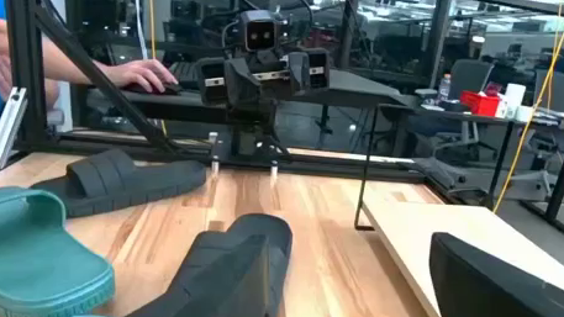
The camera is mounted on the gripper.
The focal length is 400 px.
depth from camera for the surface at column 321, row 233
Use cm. about 54.0cm
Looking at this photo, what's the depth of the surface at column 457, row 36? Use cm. about 353.6cm
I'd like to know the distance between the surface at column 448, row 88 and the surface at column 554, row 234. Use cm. about 133.8cm
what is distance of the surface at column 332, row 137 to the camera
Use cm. about 382.2cm
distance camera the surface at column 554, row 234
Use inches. about 108.0in
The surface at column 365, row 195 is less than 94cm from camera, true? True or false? true
